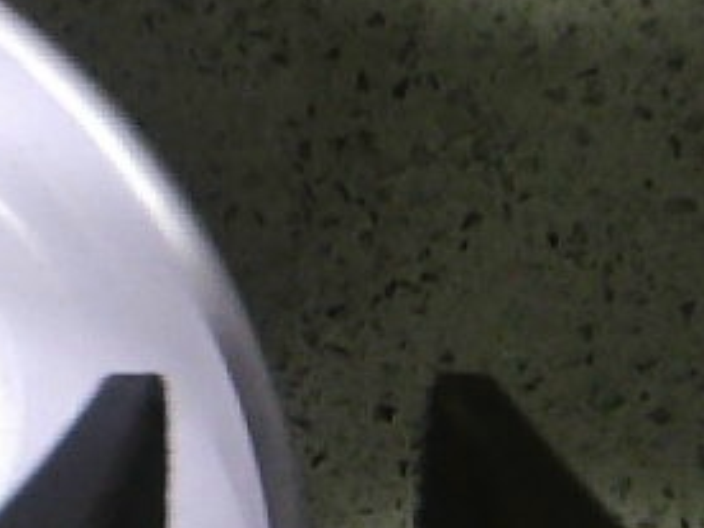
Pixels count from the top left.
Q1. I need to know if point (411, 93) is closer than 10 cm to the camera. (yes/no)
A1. no

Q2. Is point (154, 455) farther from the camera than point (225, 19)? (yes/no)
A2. no

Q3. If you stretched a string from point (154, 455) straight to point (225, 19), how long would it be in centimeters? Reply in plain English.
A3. Just about 7.0 cm.

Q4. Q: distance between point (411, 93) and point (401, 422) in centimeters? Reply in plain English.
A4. approx 4.4 cm

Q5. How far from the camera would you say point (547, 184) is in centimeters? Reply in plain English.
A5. Point (547, 184) sits about 16.4 cm away.

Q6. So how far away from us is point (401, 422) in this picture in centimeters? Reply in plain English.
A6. Roughly 17.2 cm.

